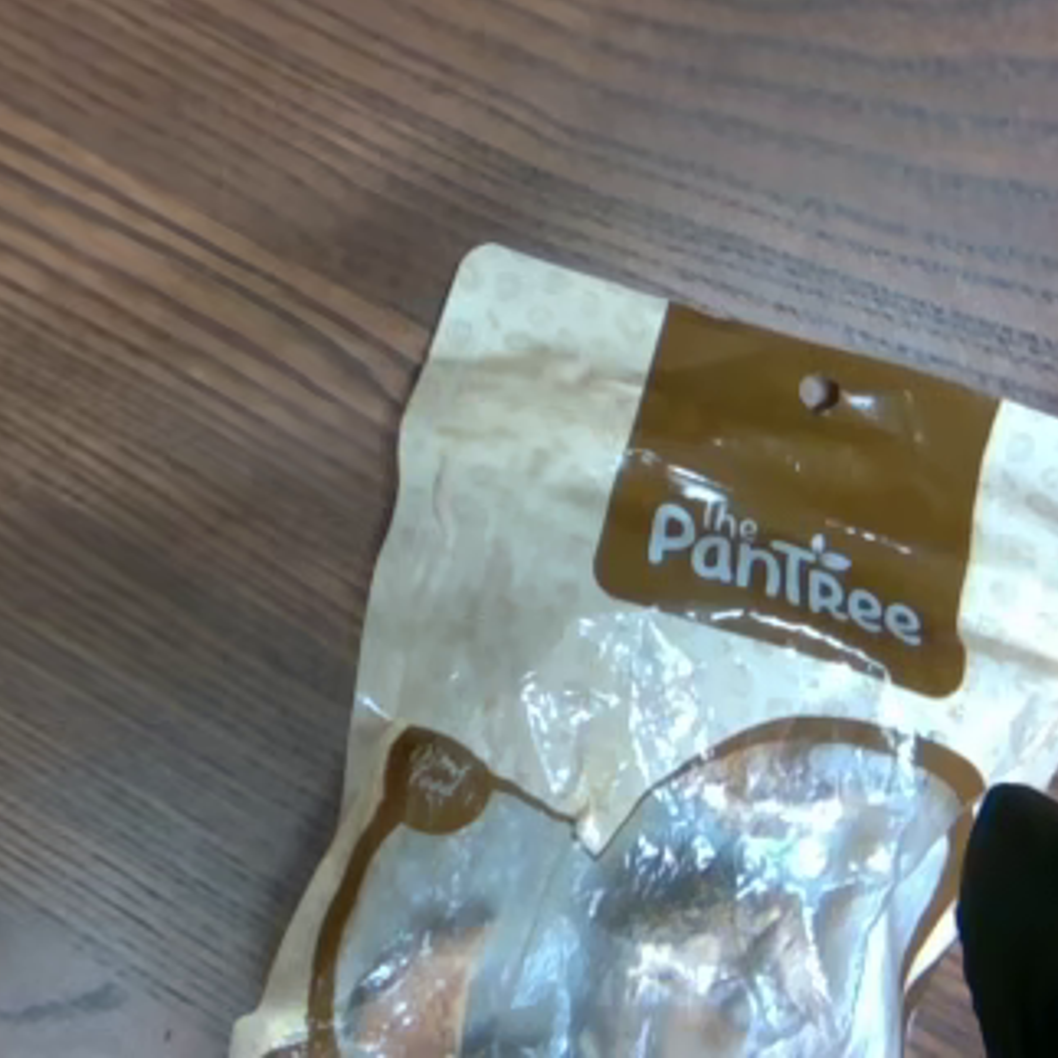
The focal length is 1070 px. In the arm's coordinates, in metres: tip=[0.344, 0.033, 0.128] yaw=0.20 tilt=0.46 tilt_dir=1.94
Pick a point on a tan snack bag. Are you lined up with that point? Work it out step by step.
Tan snack bag: at (784, 584)
Going straight down, the gripper lands at: (427, 638)
Gap right in the image ~ 0.068 m
Gap up in the image ~ 0.013 m
Image right, in the arm's axes = (cos(yaw), sin(yaw)) = (cos(0.20), sin(0.20)) = (0.980, 0.199)
Image up, in the arm's axes = (-sin(yaw), cos(yaw)) = (-0.199, 0.980)
Move = gap right * image right + gap up * image up = 0.068 * (0.980, 0.199) + 0.013 * (-0.199, 0.980) = (0.064, 0.026) m
Target = tip + move = (0.344, 0.033) + (0.064, 0.026) = (0.408, 0.059) m
Length of the move = sqrt(0.064**2 + 0.026**2) = 0.069 m
Lined up (within 0.02 m)? 0.069 >= 0.02, so no
